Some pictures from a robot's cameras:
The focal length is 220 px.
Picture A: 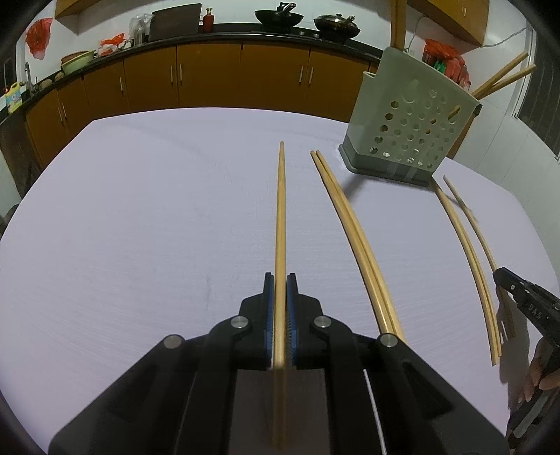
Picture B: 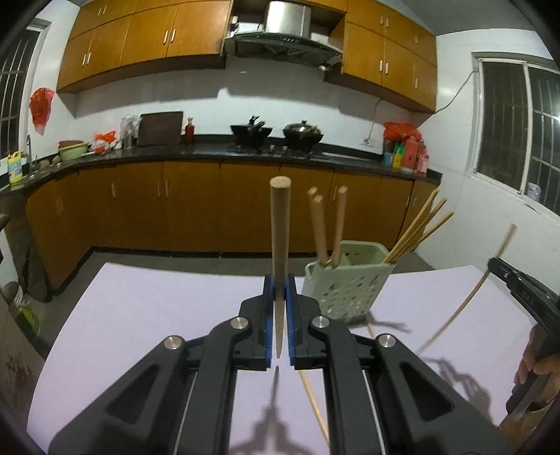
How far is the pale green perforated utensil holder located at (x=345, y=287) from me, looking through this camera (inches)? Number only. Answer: 12.1
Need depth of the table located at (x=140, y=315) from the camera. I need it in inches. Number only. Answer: 12.3
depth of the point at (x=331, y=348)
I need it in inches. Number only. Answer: 2.5
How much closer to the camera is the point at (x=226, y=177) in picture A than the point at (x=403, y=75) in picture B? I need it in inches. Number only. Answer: 45.9
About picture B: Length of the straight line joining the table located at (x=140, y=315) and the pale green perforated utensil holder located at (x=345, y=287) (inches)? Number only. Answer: 14.3
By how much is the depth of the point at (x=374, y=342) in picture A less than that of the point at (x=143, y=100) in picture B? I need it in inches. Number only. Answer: 53.1
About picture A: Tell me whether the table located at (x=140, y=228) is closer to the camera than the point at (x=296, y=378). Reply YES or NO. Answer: NO
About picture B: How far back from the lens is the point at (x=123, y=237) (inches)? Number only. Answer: 53.5
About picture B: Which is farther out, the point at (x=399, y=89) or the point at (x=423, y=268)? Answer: point at (x=423, y=268)
